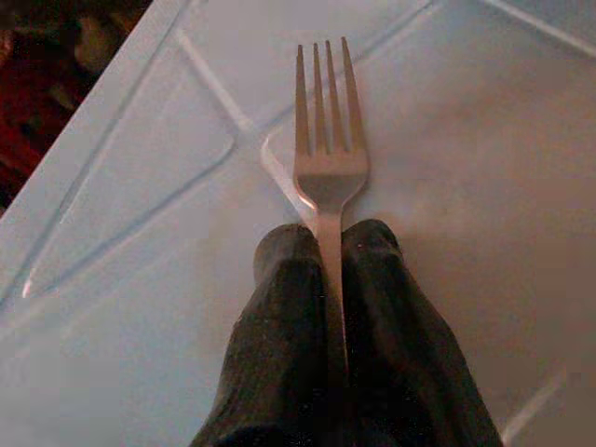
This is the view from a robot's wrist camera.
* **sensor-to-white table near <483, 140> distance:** 4.4 inches
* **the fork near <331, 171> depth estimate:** 4.6 inches
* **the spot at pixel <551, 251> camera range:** 3.6 inches
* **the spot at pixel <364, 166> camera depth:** 4.6 inches
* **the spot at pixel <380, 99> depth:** 5.1 inches
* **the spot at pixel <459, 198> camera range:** 4.2 inches
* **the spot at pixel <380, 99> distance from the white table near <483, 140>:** 1.5 inches
